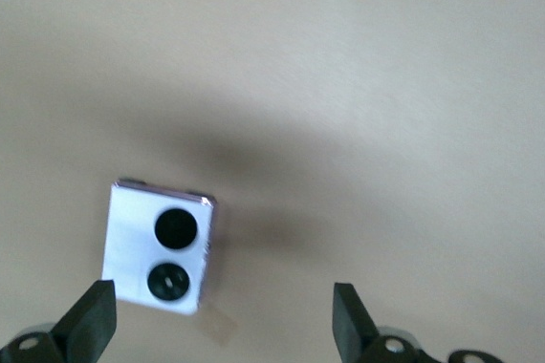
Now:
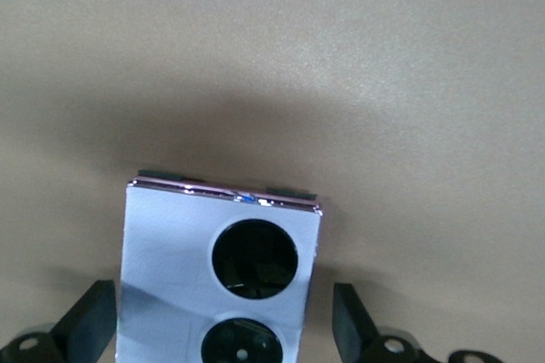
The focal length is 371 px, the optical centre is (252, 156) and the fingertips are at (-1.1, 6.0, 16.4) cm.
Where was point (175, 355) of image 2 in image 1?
[133, 283]
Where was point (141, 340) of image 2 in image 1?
[115, 274]
